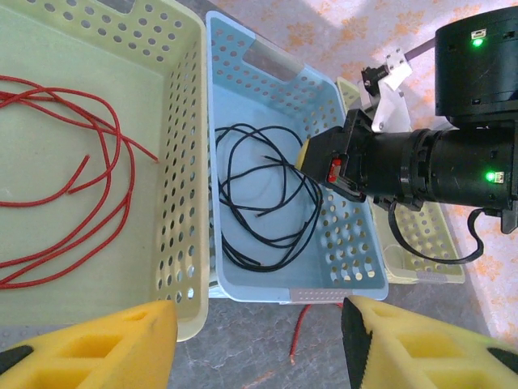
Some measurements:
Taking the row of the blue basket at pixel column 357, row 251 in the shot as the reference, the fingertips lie below it.
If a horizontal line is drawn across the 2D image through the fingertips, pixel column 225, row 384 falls below it.
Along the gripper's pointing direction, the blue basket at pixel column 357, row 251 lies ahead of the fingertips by 0.230 meters.
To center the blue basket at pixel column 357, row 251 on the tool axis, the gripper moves 0.111 meters to the right and 0.143 meters down.
